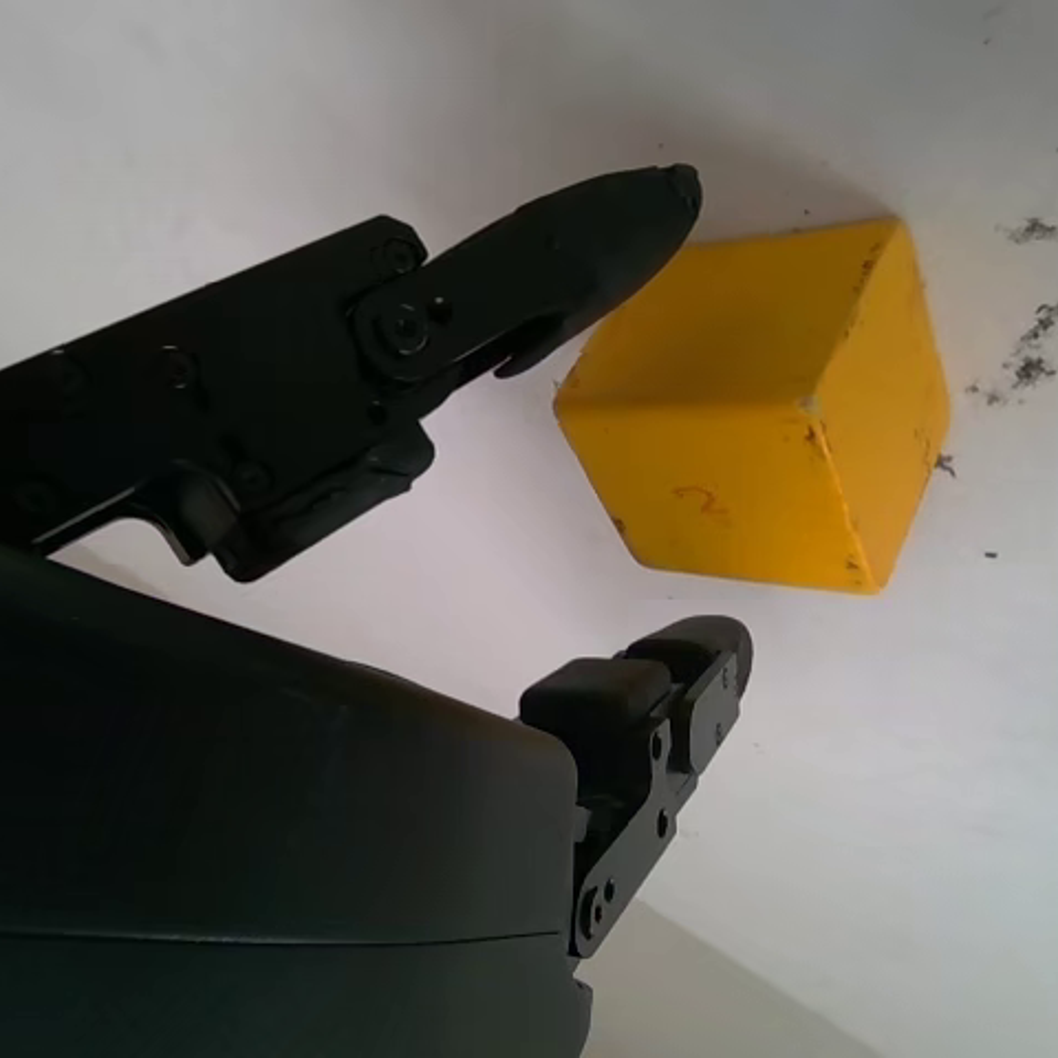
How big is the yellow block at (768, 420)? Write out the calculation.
Real size: about 7.2 cm
Edge pixels: (571, 448), (946, 396)
Apparent size = sqrt((946 - 571)^2 + (448 - 396)^2) = 379 px
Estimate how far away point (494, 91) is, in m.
0.167
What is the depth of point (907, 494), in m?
0.154
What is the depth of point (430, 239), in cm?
20.8
